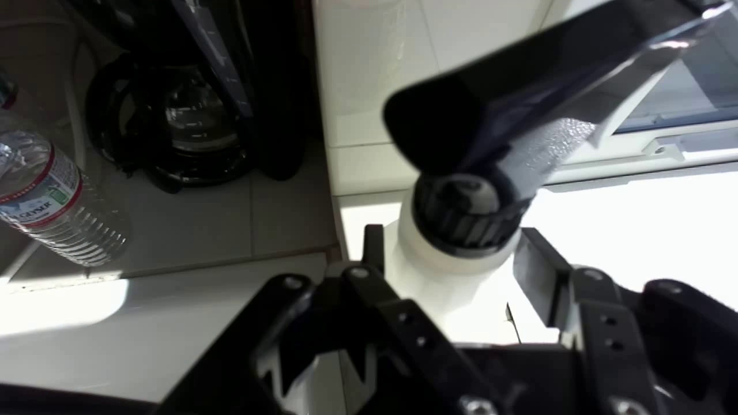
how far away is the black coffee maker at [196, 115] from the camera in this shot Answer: 0.385 m.
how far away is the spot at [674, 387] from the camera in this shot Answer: 0.112 m.
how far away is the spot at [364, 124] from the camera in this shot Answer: 0.278 m.
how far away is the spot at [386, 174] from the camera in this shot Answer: 0.337 m.
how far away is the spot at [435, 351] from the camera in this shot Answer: 0.085 m.
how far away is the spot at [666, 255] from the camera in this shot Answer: 0.346 m.
